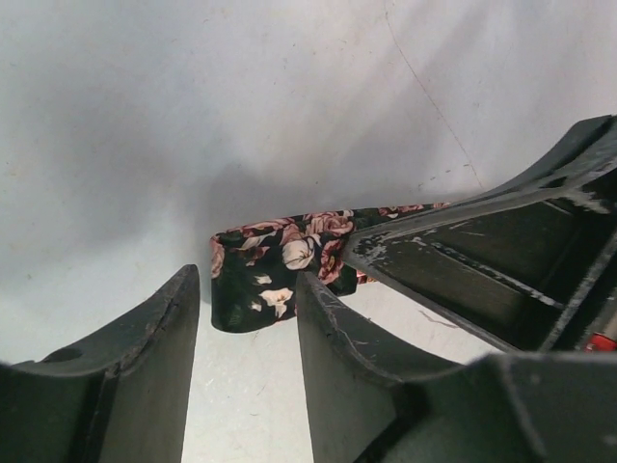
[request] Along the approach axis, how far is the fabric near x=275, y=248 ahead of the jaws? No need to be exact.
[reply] Close to 2 cm.
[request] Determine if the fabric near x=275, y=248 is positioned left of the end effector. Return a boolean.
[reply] false
